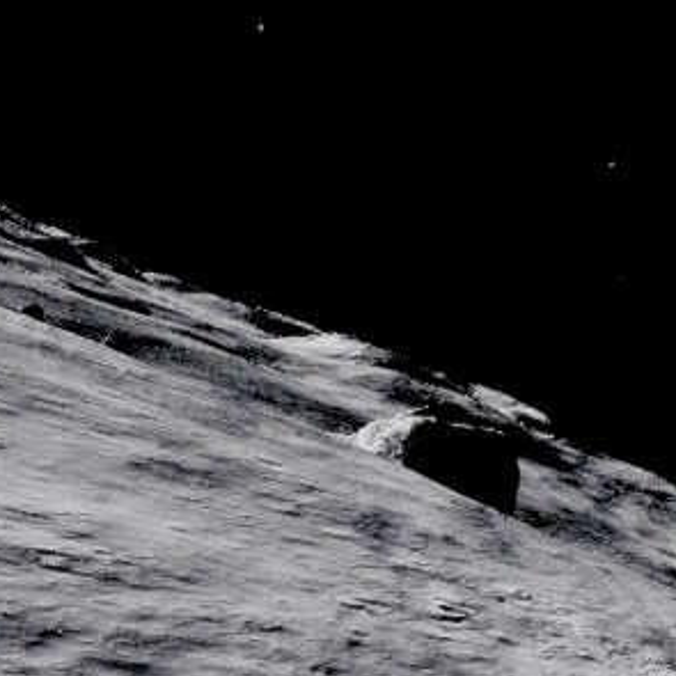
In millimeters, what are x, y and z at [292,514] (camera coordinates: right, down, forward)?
(-1488, 6040, 24152)

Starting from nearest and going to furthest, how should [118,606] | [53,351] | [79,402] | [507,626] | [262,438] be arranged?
[118,606], [507,626], [79,402], [262,438], [53,351]

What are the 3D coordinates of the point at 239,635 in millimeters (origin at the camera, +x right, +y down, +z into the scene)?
(-1702, 5207, 12235)

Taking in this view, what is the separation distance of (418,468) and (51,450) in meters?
35.9

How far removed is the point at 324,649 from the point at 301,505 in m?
13.3

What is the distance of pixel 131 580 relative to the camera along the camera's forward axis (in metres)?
13.2

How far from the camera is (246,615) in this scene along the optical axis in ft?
43.8

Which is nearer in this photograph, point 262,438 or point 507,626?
point 507,626

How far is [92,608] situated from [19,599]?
105 cm

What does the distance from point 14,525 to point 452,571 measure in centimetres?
1472

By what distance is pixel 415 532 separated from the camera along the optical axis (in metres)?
28.8

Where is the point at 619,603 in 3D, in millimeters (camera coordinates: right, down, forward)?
(12060, 11421, 28717)

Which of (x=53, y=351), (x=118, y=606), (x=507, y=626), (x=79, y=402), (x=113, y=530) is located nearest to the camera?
(x=118, y=606)

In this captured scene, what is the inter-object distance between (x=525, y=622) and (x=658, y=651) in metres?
6.06

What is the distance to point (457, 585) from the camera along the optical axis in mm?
22206

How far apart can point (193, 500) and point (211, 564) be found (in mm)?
5632

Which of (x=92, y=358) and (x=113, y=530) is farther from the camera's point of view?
(x=92, y=358)

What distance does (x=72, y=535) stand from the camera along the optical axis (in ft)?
48.0

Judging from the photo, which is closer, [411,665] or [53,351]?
[411,665]

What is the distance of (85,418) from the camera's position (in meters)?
27.4

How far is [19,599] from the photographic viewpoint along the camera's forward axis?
1094cm

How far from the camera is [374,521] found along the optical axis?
28.1m

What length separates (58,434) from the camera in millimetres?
23441
